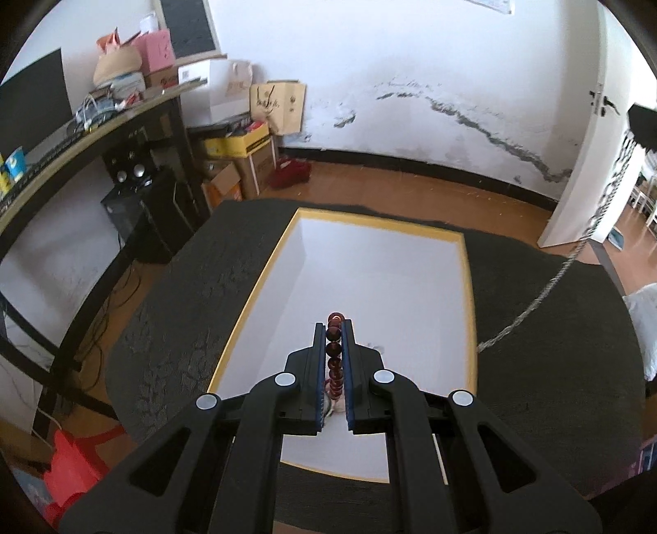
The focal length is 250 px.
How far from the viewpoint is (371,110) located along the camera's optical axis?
130.6 centimetres

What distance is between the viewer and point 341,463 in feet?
0.74

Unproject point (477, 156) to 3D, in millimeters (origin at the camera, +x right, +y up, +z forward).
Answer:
(955, 705, 1302)

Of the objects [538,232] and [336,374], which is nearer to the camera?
[336,374]

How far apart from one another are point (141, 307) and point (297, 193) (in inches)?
45.32

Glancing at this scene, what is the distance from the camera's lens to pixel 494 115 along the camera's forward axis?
106.9 cm

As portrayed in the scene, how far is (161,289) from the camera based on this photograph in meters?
0.40

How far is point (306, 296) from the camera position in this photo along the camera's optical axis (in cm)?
38.6

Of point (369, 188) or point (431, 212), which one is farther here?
point (369, 188)

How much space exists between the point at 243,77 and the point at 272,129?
374mm

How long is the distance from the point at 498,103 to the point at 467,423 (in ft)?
5.53

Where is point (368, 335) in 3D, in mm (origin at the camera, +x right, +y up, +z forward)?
(54, -97, 340)

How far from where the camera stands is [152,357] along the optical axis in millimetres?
310

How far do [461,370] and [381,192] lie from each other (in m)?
1.29

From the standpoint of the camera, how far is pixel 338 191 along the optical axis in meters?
1.40

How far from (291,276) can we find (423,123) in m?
1.41

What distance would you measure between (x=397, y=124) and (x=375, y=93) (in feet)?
0.78

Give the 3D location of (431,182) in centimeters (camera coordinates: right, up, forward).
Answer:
(66.6, 54.6, 148.2)

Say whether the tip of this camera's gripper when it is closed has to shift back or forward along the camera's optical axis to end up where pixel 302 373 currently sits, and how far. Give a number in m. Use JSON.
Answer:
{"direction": "back", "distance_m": 0.044}

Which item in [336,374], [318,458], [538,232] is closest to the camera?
[336,374]

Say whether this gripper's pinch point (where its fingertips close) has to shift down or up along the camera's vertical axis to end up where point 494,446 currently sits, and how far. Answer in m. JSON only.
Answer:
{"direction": "down", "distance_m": 0.018}

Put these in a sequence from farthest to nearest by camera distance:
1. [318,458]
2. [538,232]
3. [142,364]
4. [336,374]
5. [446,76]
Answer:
[538,232], [446,76], [142,364], [318,458], [336,374]

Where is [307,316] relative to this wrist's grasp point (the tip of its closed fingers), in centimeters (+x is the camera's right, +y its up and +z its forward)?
(-3.2, -3.9, 23.1)

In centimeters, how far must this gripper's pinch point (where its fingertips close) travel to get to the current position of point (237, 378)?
17.7

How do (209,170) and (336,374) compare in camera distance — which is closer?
(336,374)

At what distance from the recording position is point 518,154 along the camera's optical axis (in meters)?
1.18

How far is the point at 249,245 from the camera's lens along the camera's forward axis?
472 mm
